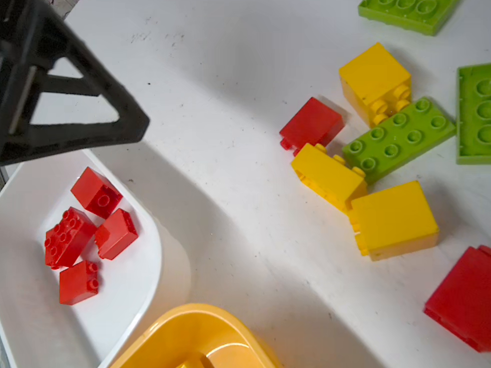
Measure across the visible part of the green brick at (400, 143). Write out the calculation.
Real span ≈ 3.3 cm
Edges: (385, 119), (411, 160)
Apparent span = √((411 - 385)² + (160 - 119)²) = 49 px
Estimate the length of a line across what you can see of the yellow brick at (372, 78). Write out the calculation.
Real span ≈ 4.6 cm
Edges: (358, 57), (395, 112)
Apparent span = √((395 - 358)² + (112 - 57)²) = 66 px
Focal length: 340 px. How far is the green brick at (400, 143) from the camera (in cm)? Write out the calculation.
Distance from the camera = focal length × real span / apparent span = 340 × 3.3 / 49 = 22.9 cm
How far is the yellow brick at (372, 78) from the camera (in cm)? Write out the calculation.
Distance from the camera = focal length × real span / apparent span = 340 × 4.6 / 66 = 23.7 cm
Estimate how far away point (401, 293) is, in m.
0.213
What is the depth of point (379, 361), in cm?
20.8
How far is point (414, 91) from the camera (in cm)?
25.1
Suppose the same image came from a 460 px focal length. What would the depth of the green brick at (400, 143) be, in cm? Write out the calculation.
Distance from the camera = focal length × real span / apparent span = 460 × 3.3 / 49 = 31.0 cm
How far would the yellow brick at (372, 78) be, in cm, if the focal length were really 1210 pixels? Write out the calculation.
Distance from the camera = focal length × real span / apparent span = 1210 × 4.6 / 66 = 84.3 cm
